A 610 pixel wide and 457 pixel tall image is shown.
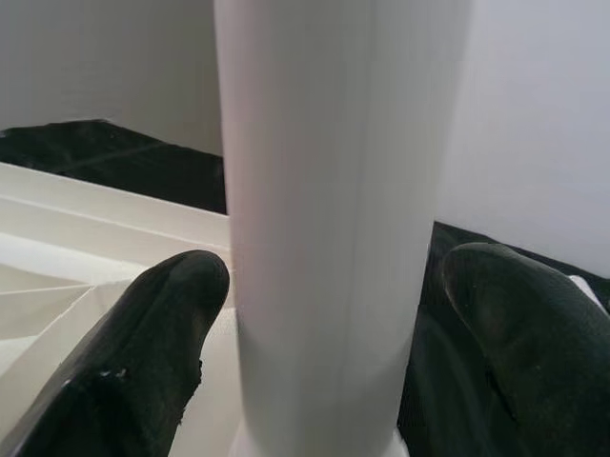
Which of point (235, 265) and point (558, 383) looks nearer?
point (558, 383)

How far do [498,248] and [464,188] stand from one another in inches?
14.07

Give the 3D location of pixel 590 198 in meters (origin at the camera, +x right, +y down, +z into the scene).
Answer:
(0.282, -0.025, 0.376)

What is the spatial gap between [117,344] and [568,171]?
434mm

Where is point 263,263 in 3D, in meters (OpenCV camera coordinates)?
(-0.008, 0.008, 0.077)

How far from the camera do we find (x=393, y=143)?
0.07m

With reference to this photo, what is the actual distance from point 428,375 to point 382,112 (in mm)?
229

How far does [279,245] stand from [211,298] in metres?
0.02

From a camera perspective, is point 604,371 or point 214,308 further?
point 214,308

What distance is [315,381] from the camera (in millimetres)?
82

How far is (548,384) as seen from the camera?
0.06 meters

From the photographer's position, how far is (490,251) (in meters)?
0.09

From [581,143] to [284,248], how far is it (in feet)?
1.33

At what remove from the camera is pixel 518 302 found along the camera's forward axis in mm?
73

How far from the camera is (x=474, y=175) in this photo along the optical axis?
0.41 m

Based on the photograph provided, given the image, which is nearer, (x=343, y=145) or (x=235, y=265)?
(x=343, y=145)

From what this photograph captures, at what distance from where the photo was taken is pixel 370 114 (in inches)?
2.45

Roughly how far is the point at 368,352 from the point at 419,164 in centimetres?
4.0

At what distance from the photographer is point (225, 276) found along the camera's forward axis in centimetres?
9.1

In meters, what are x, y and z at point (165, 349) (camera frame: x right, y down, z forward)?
(-0.024, 0.021, 0.065)

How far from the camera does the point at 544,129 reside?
37.3cm
